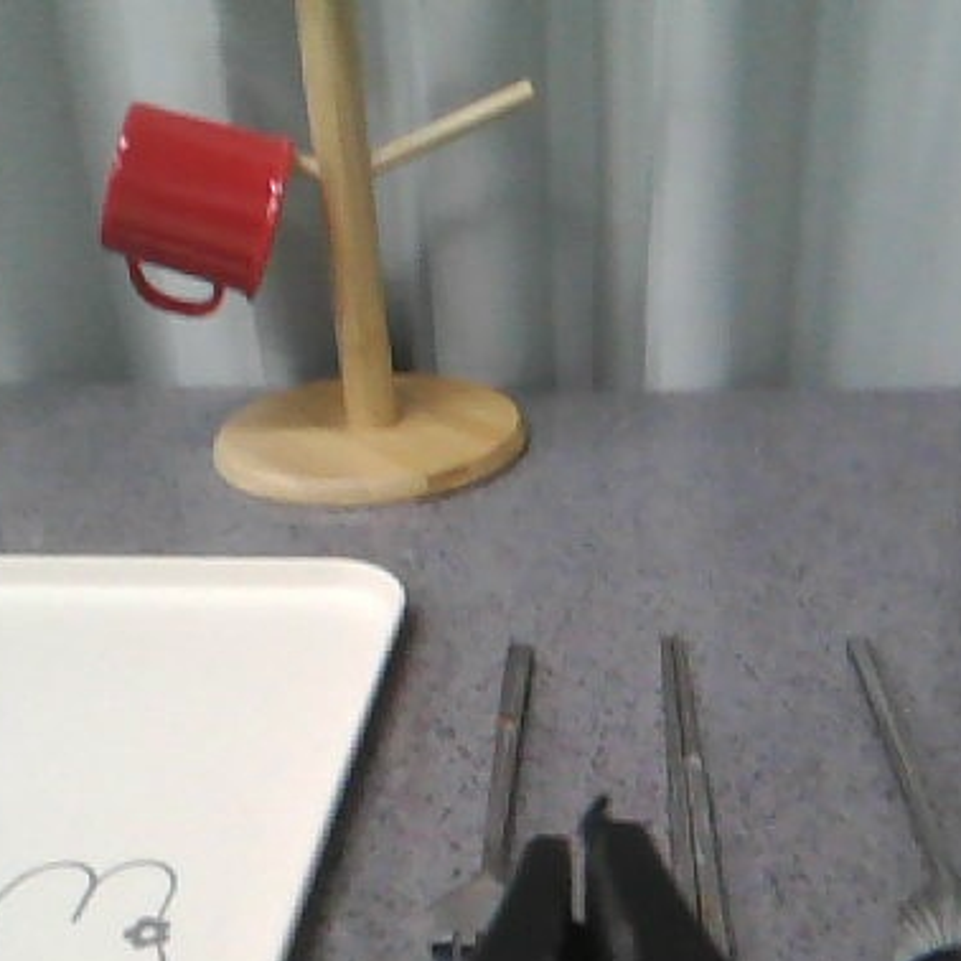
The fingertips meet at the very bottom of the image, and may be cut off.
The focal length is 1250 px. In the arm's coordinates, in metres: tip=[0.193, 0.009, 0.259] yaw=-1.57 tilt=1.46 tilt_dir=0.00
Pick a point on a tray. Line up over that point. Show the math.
Tray: pixel (49, 819)
Where the gripper would land: below the image
Gap right in the image ≈ -0.161 m
Gap up in the image ≈ 0.205 m
Image right, in the arm's axes = (cos(yaw), sin(yaw)) = (cos(-1.57), sin(-1.57)) = (0.001, -1.000)
Image up, in the arm's axes = (-sin(yaw), cos(yaw)) = (1.000, 0.001)
Move = gap right × image right + gap up × image up = -0.161 × (0.001, -1.000) + 0.205 × (1.000, 0.001) = (0.205, 0.161) m
Target = tip + move = (0.193, 0.009) + (0.205, 0.161) = (0.398, 0.170) m
Distance to move = √(0.205² + 0.161²) = 0.261 m
Lined up to begin with (within 0.02 m)? 0.261 ≥ 0.02, so no
